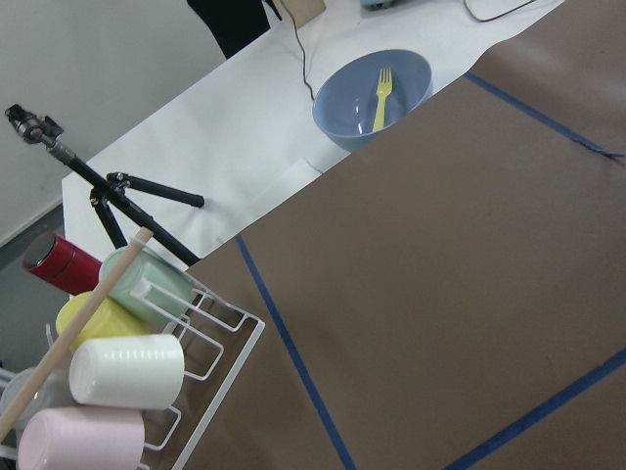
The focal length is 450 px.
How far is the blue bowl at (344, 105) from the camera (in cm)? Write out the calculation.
True size ~ 18.9 cm
Edges: (321, 128), (422, 57)
Size in pixels = sqrt((422 - 321)**2 + (128 - 57)**2) = 123 px
Depth = focal length * true size / size in pixels = 450 * 18.9 / 123 = 69.1 cm
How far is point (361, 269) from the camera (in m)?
0.527
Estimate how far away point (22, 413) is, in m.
0.418
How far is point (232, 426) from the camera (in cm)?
48.7
